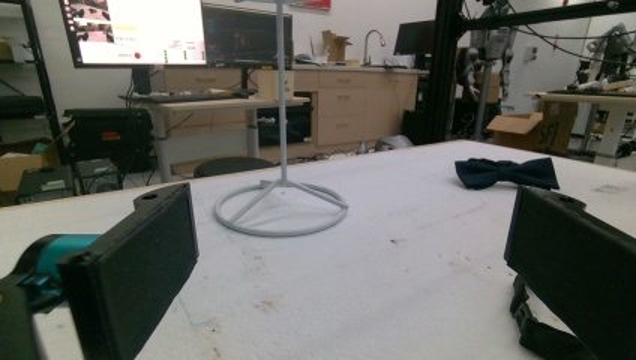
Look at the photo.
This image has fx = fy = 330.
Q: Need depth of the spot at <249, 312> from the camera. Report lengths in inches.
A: Around 7.6 in.
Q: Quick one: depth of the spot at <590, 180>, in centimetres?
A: Around 46.1 cm.
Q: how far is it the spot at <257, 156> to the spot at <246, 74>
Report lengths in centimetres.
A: Around 51.4 cm.
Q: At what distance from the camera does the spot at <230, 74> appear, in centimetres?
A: Around 246.0 cm.
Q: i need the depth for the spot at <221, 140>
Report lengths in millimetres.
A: Around 1934 mm.
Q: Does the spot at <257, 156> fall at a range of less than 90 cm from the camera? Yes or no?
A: No.
